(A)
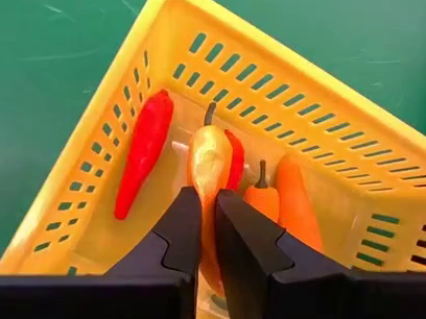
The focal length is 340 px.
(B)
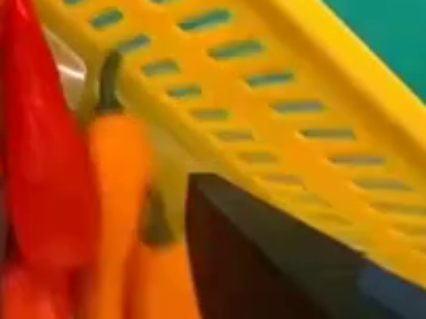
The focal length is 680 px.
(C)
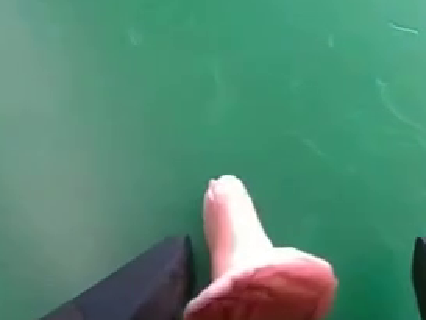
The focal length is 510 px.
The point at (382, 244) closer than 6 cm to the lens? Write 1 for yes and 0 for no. 0
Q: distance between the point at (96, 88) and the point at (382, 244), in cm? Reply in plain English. They're about 7.2 cm apart.
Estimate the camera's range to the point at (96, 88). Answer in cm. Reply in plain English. 11.4 cm, roughly.
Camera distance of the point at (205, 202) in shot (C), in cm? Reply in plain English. Close to 10.3 cm.
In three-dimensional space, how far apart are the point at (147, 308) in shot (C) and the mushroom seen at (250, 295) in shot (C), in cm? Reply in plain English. About 1.6 cm apart.
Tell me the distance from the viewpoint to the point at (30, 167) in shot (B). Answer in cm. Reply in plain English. Estimated at 11.3 cm.
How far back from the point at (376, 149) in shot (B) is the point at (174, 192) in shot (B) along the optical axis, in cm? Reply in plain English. It's 2.6 cm farther away.
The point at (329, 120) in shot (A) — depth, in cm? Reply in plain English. Maybe 12.9 cm.
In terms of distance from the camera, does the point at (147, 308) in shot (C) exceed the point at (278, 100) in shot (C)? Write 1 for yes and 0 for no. 0
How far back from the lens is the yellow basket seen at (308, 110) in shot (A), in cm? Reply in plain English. Approximately 12.9 cm.
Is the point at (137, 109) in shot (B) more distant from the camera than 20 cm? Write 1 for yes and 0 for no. 0
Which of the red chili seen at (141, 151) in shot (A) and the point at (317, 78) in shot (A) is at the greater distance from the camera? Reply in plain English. The red chili seen at (141, 151) in shot (A) is further.
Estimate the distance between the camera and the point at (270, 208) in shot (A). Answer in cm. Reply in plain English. Depth: 14.8 cm.
